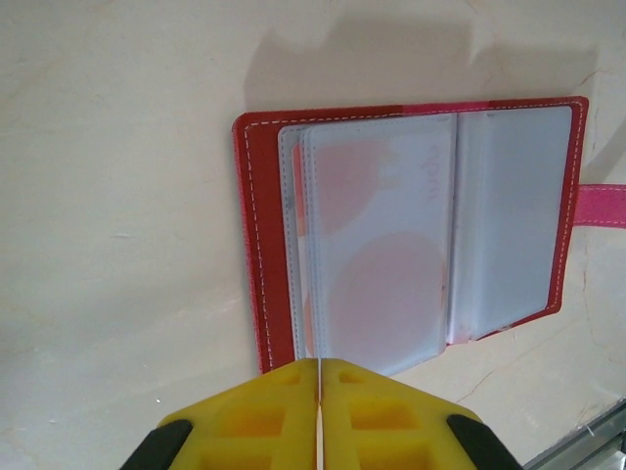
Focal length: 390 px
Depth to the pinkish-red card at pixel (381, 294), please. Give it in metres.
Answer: Roughly 0.133 m from the viewpoint.
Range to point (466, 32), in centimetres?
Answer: The camera is 13.6 cm from point (466, 32).
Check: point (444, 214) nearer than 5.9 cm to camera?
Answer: No
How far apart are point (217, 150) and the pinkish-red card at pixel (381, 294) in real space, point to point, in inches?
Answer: ~2.8 in
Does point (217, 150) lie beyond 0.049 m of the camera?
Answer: Yes
